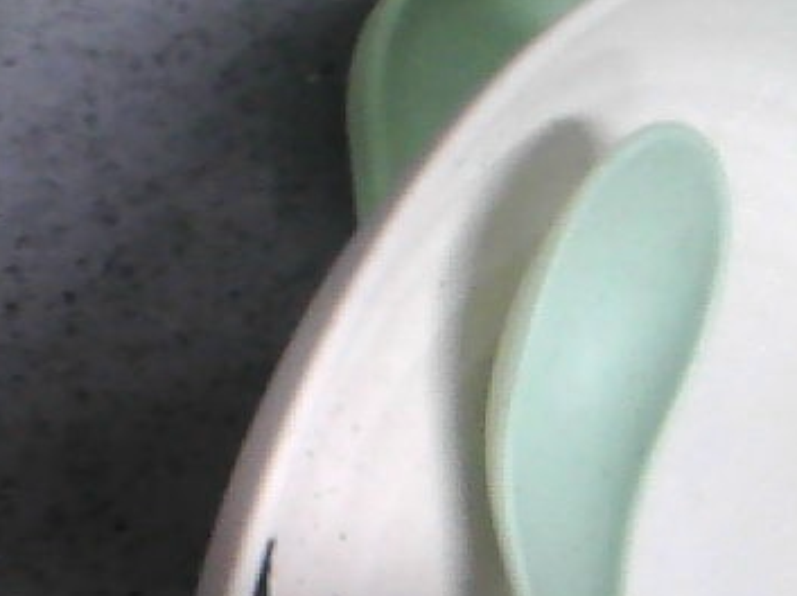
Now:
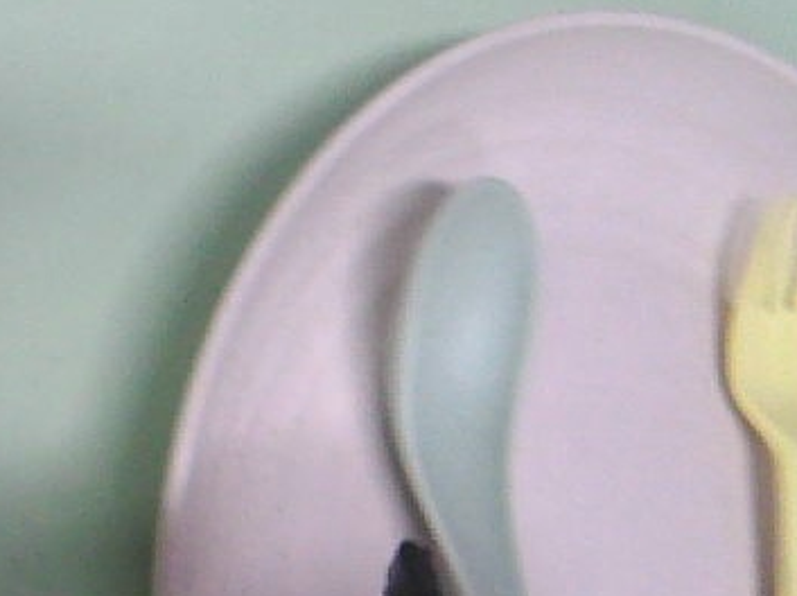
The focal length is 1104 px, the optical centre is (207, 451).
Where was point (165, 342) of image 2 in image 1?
hidden
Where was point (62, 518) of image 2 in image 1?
hidden
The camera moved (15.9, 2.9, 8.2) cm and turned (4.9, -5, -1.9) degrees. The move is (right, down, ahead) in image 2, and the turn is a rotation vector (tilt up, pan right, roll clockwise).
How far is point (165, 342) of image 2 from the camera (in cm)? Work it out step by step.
Same point in image 1: hidden, so can't triangulate
Depth by eye ≈ 18.2 cm
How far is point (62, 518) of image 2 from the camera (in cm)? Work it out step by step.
Same point in image 1: hidden, so can't triangulate
Depth by eye ≈ 17.2 cm
